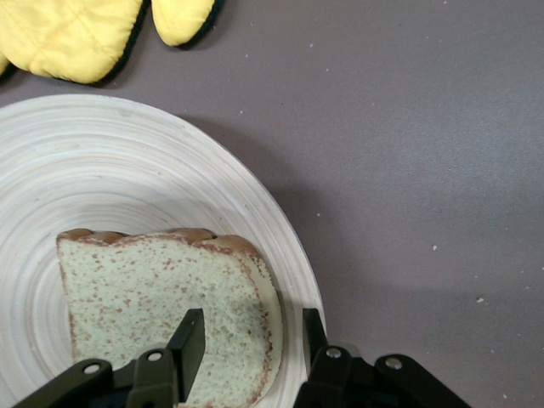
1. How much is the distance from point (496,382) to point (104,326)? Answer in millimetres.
248 millimeters.
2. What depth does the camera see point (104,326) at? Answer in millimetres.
201 millimeters.
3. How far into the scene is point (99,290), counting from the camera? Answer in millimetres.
199 millimeters.
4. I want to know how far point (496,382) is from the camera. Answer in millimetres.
207 millimeters.
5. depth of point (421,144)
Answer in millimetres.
205 millimeters.
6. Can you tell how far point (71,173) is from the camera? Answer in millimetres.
204 millimeters.
